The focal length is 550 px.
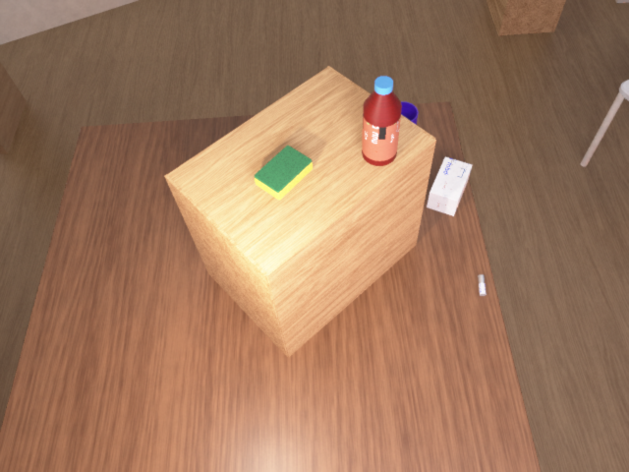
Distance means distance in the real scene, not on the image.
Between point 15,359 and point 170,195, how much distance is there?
1.165 m

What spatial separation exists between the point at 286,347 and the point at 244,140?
0.447 m

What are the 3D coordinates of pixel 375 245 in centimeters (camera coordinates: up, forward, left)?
(-2.0, 117.0, -13.2)

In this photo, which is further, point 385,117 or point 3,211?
point 3,211

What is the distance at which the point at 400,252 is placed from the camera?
51.77 inches

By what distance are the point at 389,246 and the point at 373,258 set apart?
5.2 cm

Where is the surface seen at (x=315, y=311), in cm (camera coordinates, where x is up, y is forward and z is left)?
(-16.0, 116.3, -0.3)

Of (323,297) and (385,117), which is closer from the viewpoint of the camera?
(385,117)

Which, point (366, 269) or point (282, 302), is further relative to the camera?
point (366, 269)

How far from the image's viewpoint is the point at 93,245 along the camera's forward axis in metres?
1.418

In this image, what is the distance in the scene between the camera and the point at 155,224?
1443 millimetres

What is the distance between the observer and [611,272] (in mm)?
2191

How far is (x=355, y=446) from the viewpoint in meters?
1.113

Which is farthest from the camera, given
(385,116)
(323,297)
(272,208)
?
(323,297)

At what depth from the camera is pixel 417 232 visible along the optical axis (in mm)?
1311

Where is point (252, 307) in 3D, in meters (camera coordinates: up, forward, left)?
(-0.154, 1.178, 0.135)

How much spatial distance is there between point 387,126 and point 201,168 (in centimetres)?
36.1

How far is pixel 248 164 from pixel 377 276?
0.454 metres

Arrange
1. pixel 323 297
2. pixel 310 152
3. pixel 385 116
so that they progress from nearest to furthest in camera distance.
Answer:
pixel 385 116 < pixel 310 152 < pixel 323 297

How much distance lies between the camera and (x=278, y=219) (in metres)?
0.965

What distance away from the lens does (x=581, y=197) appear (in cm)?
239.8

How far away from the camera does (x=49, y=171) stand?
2651 mm

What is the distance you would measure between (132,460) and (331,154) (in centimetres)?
74.4
